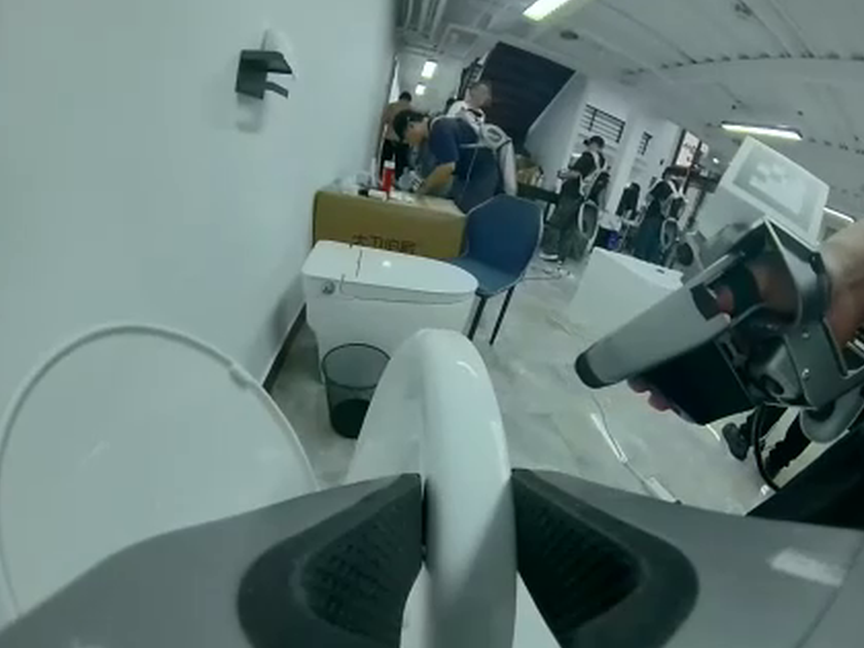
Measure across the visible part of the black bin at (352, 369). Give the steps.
Actual span ≈ 28.2 cm
Edge pixels: (331, 421), (361, 344)
Span in the image = √((361 − 331)² + (421 − 344)²) = 83 px
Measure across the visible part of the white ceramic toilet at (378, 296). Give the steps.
Actual span ≈ 59.9 cm
Edge pixels: (305, 299), (474, 294)
Span in the image = √((474 − 305)² + (299 − 294)²) = 169 px
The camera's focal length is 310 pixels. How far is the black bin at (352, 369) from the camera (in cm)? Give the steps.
Distance = focal length × actual span ÷ span in the image = 310 × 28.2 ÷ 83 = 105.3 cm
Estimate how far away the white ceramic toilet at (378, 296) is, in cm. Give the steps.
Distance = focal length × actual span ÷ span in the image = 310 × 59.9 ÷ 169 = 109.9 cm
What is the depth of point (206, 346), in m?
0.213
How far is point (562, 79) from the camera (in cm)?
371.1
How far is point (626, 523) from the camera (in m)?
0.061
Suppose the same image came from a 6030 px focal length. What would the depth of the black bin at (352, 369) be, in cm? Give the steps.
Distance = focal length × actual span ÷ span in the image = 6030 × 28.2 ÷ 83 = 2048.7 cm
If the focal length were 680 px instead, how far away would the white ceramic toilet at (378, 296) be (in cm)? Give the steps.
Distance = focal length × actual span ÷ span in the image = 680 × 59.9 ÷ 169 = 241.0 cm
